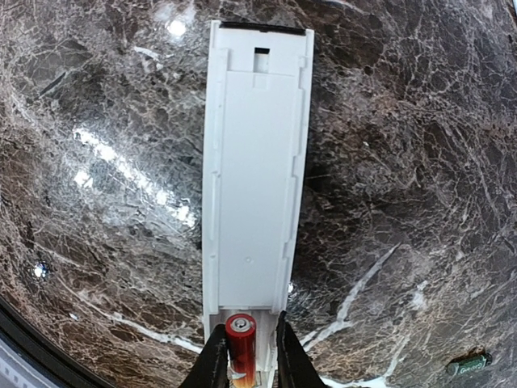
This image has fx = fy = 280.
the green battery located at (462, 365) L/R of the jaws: right
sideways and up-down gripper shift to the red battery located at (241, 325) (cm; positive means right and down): (0, -1)
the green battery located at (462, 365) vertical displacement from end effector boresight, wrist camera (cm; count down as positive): 7
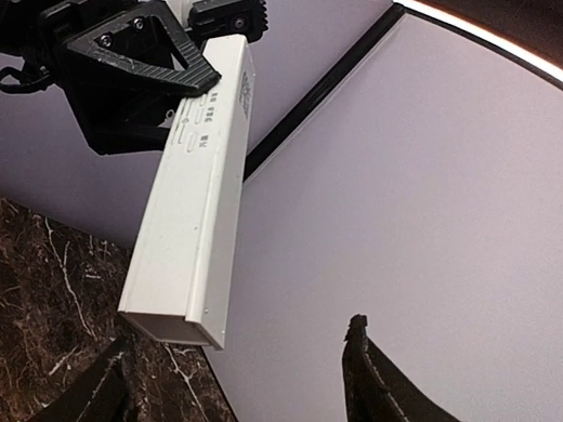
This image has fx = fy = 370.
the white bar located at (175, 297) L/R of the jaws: left
